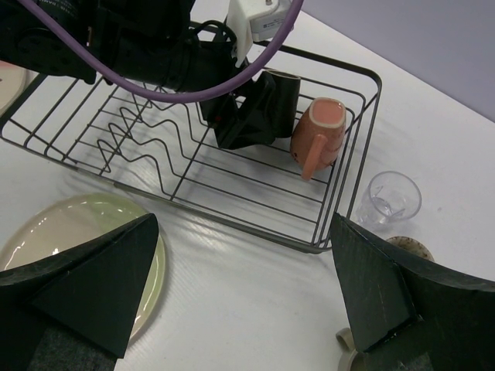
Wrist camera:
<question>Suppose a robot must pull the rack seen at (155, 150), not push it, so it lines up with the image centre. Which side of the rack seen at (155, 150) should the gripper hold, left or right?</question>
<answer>Right.</answer>
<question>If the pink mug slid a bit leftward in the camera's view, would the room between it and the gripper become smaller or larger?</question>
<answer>Smaller.</answer>
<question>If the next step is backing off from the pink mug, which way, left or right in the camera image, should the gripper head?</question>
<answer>Left.</answer>
